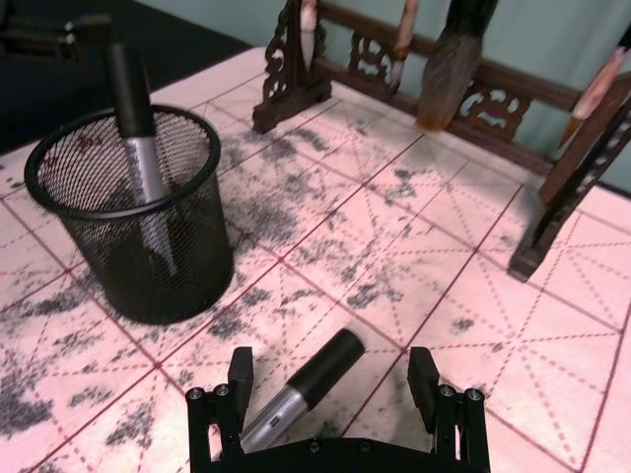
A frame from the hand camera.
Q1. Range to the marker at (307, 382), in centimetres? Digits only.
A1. 19.9

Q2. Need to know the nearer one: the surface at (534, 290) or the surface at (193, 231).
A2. surface at (193, 231)

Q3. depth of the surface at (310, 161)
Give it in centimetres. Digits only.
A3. 34.0

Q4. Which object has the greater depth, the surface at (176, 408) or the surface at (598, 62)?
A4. surface at (598, 62)

